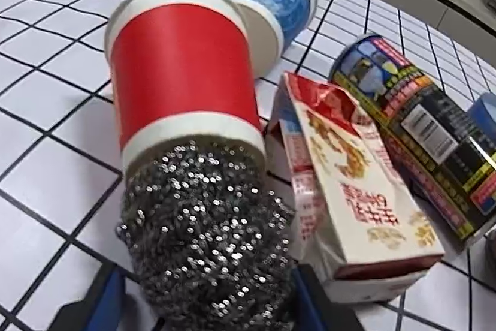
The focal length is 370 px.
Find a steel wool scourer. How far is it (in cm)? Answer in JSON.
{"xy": [207, 249], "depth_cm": 9.8}
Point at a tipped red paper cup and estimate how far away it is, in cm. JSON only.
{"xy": [181, 70], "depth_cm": 12.3}
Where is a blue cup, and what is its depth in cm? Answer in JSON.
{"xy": [270, 1], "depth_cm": 19.2}
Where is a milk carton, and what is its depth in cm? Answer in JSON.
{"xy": [351, 191], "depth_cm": 13.2}
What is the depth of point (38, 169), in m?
0.15
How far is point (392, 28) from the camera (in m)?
0.36
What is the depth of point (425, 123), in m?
0.16
